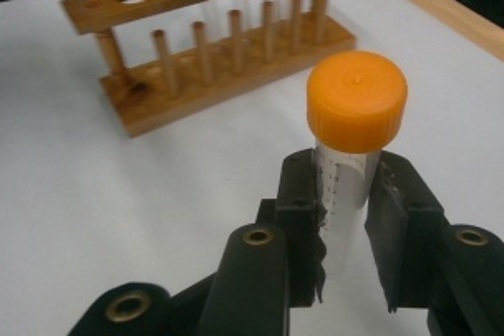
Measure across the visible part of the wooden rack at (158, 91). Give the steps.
True span ≈ 19.4 cm
Opposite edges: (107, 65), (325, 11)
Span in the image = √((325 − 107)² + (65 − 11)²) = 225 px
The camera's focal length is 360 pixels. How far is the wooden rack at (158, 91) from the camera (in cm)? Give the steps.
Depth = focal length × true span ÷ span in the image = 360 × 19.4 ÷ 225 = 31.0 cm
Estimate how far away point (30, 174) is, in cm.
26.0
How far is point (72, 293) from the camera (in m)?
0.210
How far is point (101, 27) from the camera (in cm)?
24.7
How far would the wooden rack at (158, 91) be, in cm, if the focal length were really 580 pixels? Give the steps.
Depth = focal length × true span ÷ span in the image = 580 × 19.4 ÷ 225 = 50.0 cm
